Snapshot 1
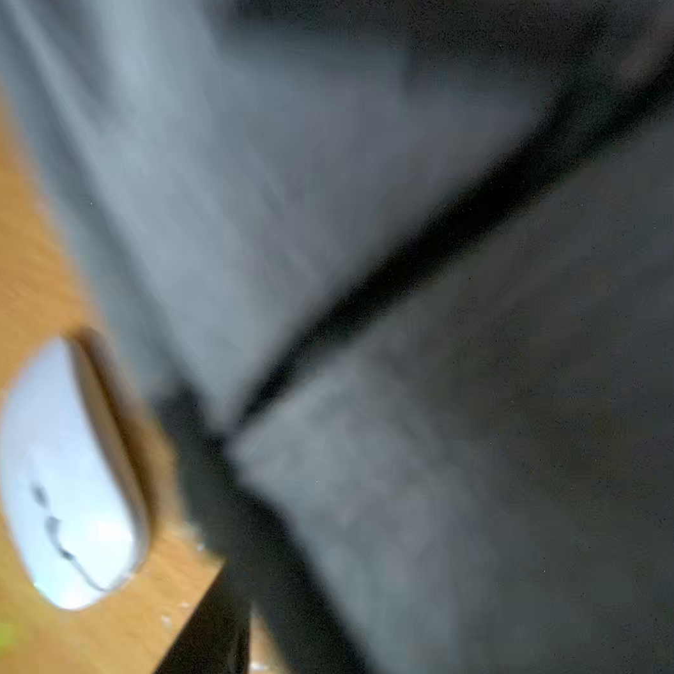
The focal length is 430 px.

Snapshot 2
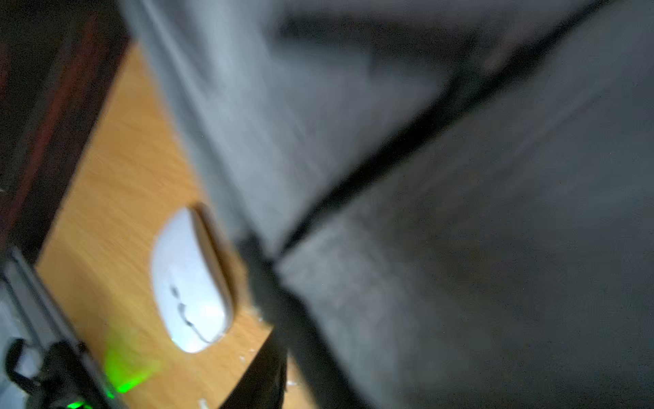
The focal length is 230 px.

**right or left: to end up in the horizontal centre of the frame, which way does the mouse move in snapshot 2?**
right

